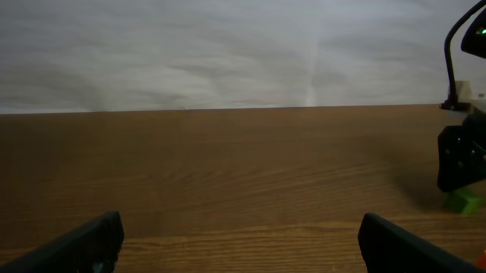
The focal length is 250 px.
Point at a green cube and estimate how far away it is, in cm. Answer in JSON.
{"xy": [464, 200], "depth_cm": 33.4}
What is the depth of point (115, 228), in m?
0.10
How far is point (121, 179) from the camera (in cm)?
39.6
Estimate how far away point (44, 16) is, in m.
0.52
